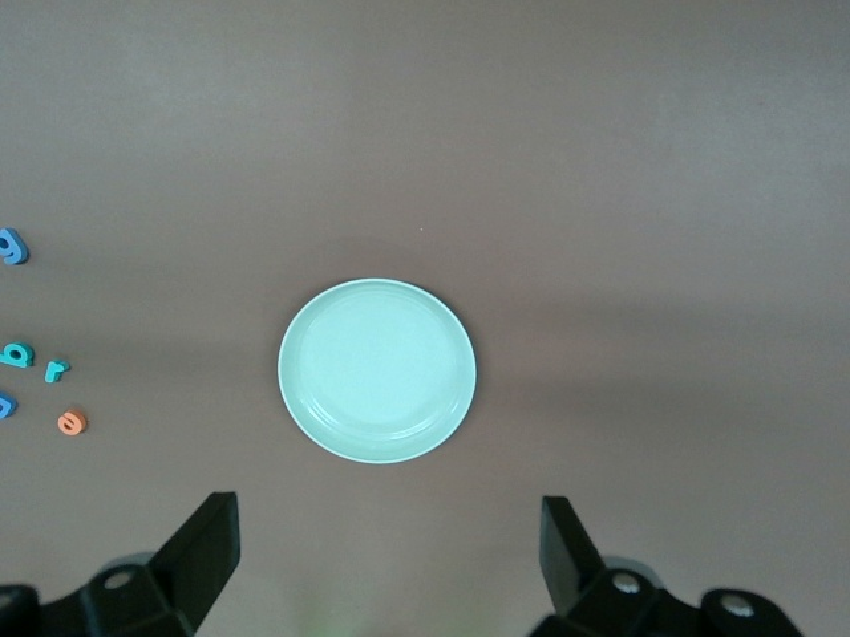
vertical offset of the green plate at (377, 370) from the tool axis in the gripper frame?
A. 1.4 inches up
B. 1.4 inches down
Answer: B
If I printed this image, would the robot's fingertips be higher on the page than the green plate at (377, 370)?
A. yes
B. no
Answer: B
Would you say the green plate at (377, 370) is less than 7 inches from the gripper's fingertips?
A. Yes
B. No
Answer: B
